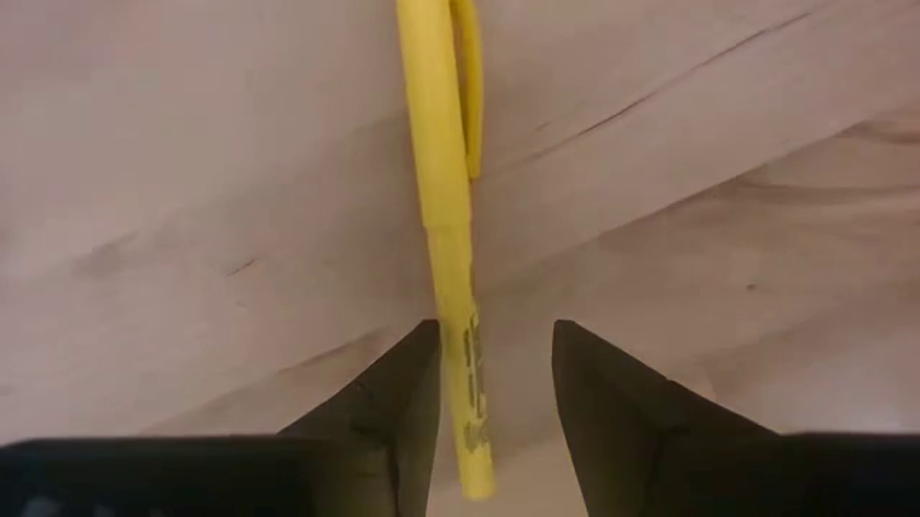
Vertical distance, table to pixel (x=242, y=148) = 0 centimetres
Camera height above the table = 11 centimetres
